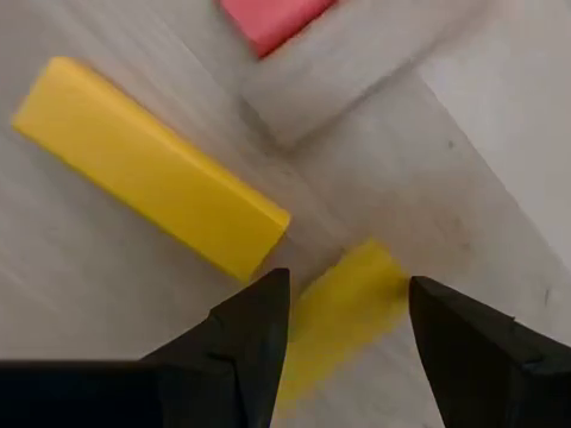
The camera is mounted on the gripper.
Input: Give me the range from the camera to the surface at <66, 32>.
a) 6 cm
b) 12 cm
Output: b
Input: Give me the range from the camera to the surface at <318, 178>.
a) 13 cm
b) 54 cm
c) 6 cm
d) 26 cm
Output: a
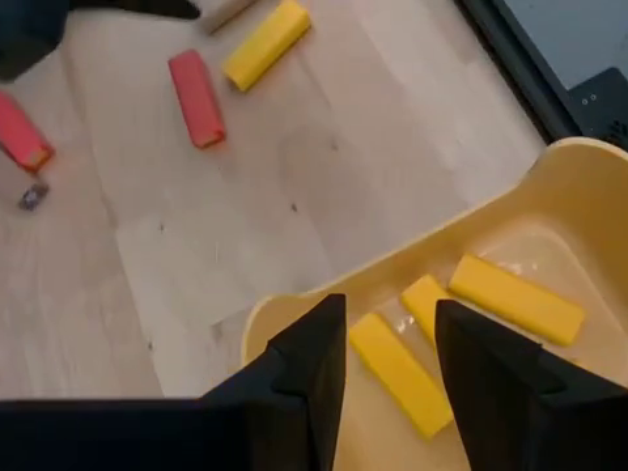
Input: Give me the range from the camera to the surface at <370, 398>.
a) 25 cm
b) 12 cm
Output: a
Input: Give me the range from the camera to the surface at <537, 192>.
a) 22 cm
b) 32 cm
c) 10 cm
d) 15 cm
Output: a
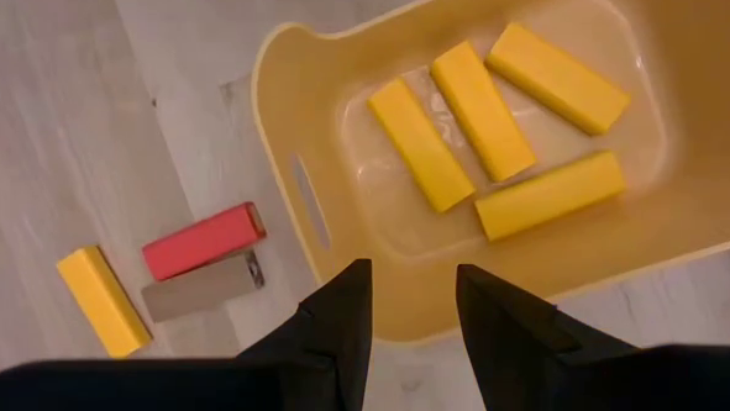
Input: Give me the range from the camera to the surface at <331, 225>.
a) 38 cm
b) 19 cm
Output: b
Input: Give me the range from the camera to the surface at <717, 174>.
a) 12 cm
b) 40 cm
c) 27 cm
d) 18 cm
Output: d
